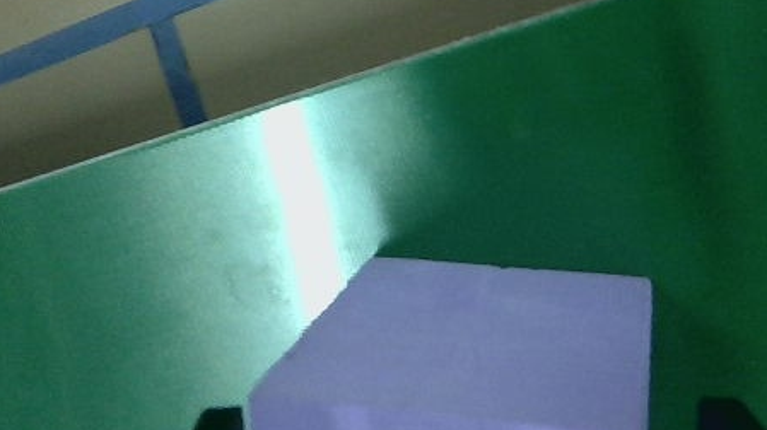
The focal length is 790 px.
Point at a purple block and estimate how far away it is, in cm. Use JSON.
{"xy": [460, 406], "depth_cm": 12.7}
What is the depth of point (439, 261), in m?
0.172
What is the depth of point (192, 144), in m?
0.183
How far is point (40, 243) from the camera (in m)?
0.201
